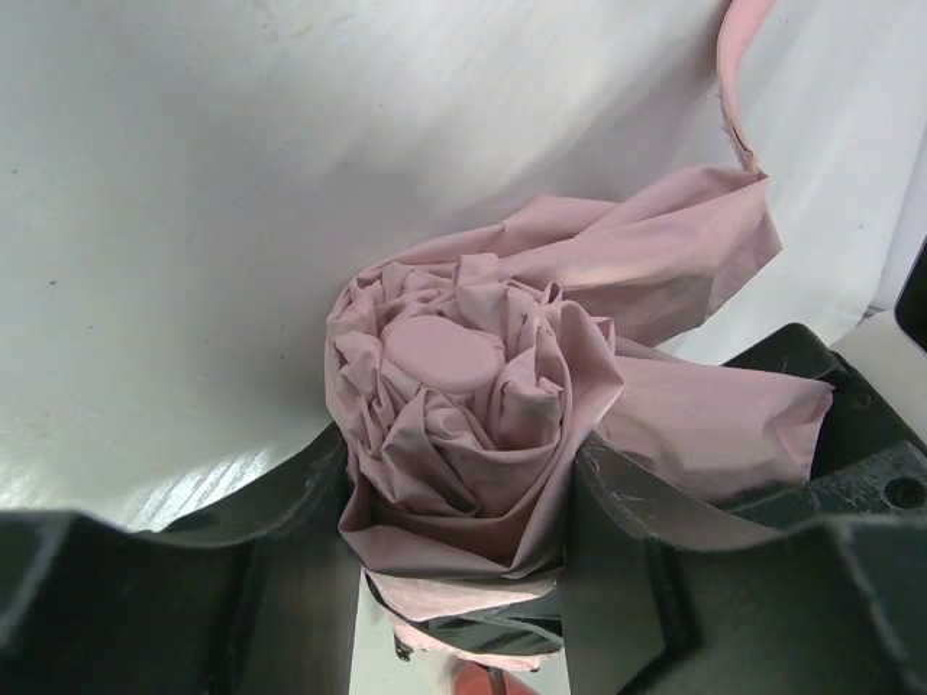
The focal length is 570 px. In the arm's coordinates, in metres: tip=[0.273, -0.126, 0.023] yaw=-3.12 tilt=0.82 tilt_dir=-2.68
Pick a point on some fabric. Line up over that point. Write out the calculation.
Fabric: at (487, 343)
Going straight down, the gripper lands at: (398, 378)
Error right in the image ≈ -0.007 m (measured in the arm's xy plane; from this camera angle, the point appears right of the landing spot)
Error up in the image ≈ 0.033 m
Image right, in the arm's axes = (cos(yaw), sin(yaw)) = (cos(-3.12), sin(-3.12)) = (-1.000, -0.022)
Image up, in the arm's axes = (-sin(yaw), cos(yaw)) = (0.022, -1.000)
Move = error right × image right + error up × image up = -0.007 × (-1.000, -0.022) + 0.033 × (0.022, -1.000) = (0.008, -0.033) m
Goal = tip + move = (0.273, -0.126) + (0.008, -0.033) = (0.281, -0.159) m
Distance to move = √(0.008² + (-0.033)²) = 0.034 m
Lined up already (within 0.02 m)? 0.034 ≥ 0.02, so no
